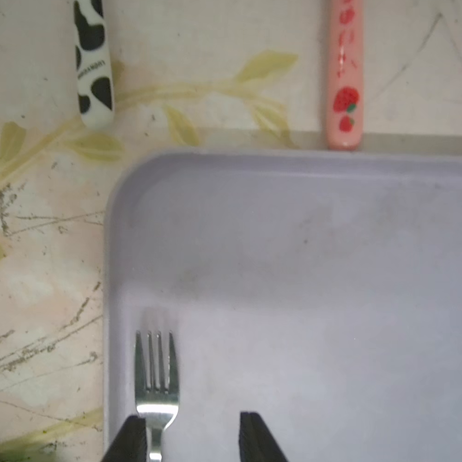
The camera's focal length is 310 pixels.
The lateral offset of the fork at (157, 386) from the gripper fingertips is 0.020 metres to the left.
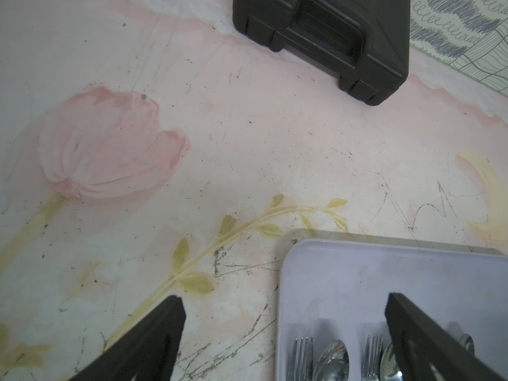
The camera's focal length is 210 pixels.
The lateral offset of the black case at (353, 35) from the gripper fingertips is 0.088 metres to the right.
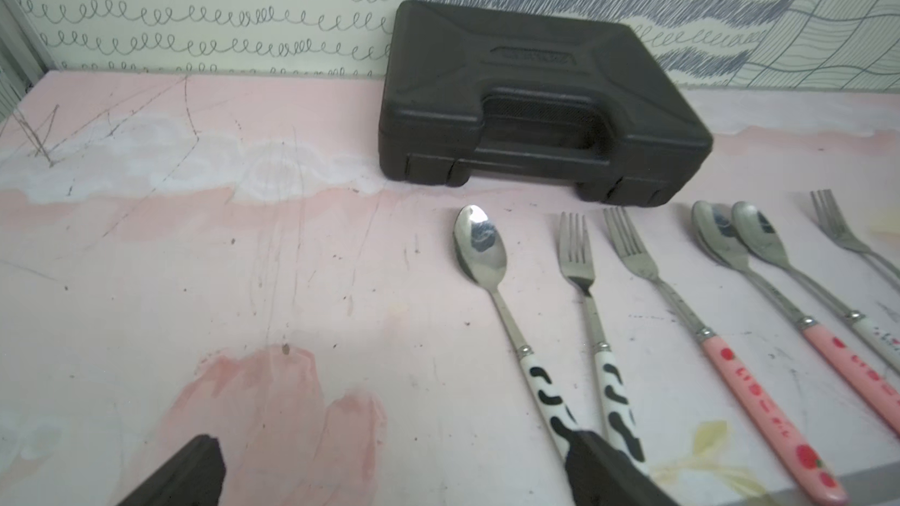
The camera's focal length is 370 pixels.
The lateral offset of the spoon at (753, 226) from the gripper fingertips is 0.271 metres to the right.
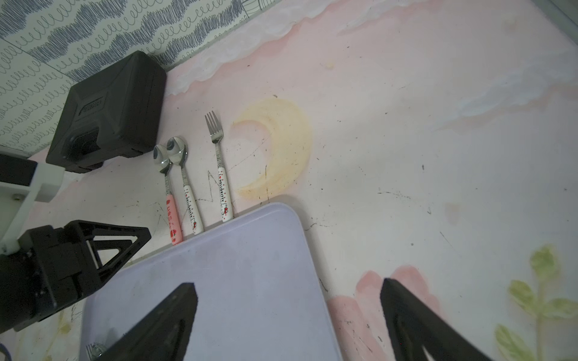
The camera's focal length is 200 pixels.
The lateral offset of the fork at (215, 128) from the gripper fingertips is 0.125 metres to the left.
